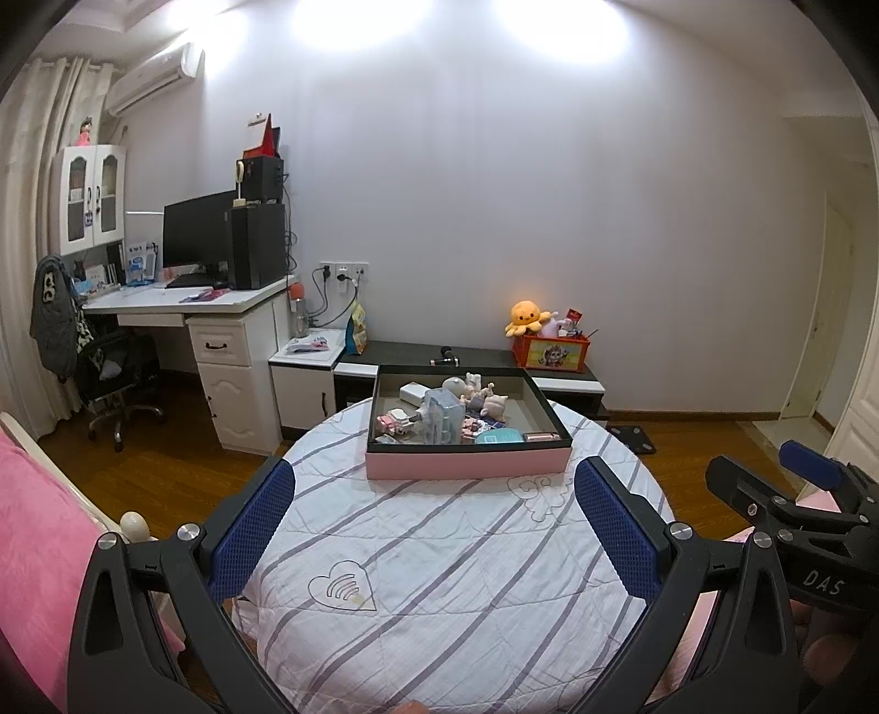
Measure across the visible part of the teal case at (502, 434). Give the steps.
Actual size ≈ 6.6 cm
Edges: (477, 436), (522, 434)
Apparent size = √((522 − 477)² + (436 − 434)²) = 45 px
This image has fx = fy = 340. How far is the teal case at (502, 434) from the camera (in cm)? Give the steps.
Distance = focal length × actual size / apparent size = 340 × 6.6 / 45 = 49.9 cm
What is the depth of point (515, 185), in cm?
138.8
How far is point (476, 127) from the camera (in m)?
1.284
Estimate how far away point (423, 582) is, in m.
0.289
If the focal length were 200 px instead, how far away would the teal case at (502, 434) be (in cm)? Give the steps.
Distance = focal length × actual size / apparent size = 200 × 6.6 / 45 = 29.3 cm
